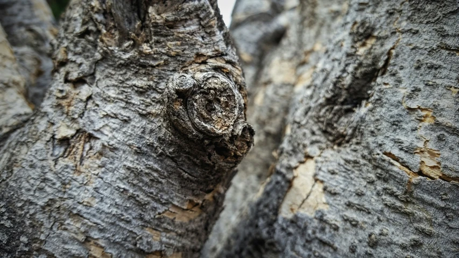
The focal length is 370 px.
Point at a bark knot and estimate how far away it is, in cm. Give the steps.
Position in the image: (209, 109)
Endpoints: (169, 79), (252, 143)
Size in pixels = sqrt((252 - 169)^2 + (143 - 79)^2) = 105 px
Physical size: about 5.3 cm
Distance from the camera = focal length * physical size / size in pixels = 370 * 5.3 / 105 = 18.7 cm
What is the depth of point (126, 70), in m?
0.208
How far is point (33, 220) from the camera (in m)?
0.194
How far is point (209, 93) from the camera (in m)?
0.186
